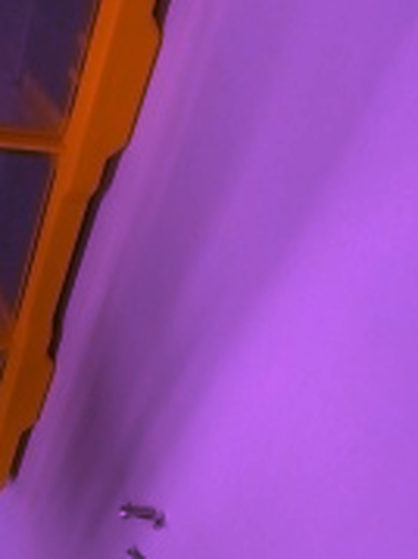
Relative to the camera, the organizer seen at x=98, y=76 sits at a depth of twenty-nine centimetres.
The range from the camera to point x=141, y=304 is thirty centimetres.
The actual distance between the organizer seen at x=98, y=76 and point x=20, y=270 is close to eleven centimetres.
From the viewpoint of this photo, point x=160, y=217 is twenty-nine centimetres away.
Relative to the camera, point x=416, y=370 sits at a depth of nineteen centimetres.
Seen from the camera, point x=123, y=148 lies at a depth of thirty-one centimetres.
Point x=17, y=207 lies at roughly thirty-two centimetres from the camera.
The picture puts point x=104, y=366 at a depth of thirty-three centimetres.
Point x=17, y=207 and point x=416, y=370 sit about twenty-one centimetres from each other.
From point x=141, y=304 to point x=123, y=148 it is seven centimetres.
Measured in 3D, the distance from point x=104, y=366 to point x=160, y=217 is nine centimetres.
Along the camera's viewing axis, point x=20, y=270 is thirty-four centimetres out.
